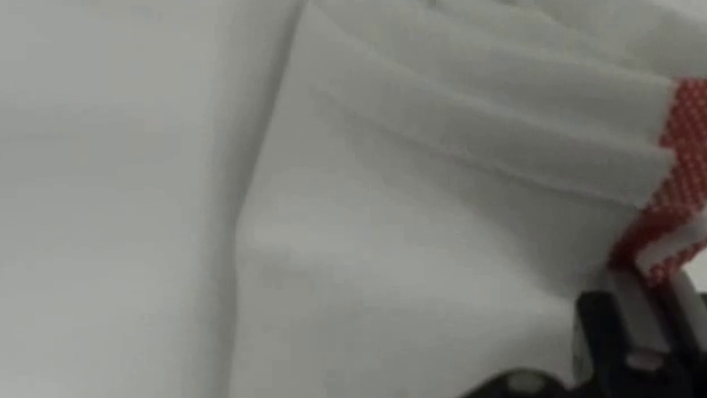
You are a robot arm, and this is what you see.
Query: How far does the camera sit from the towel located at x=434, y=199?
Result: approximately 17.0 centimeters
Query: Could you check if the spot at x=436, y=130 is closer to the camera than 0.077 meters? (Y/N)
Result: N
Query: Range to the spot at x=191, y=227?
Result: approximately 18.7 centimeters
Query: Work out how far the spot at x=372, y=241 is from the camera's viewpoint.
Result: approximately 17.5 centimeters
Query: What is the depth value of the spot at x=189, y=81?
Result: approximately 17.5 centimeters
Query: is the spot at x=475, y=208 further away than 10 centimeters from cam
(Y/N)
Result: Y
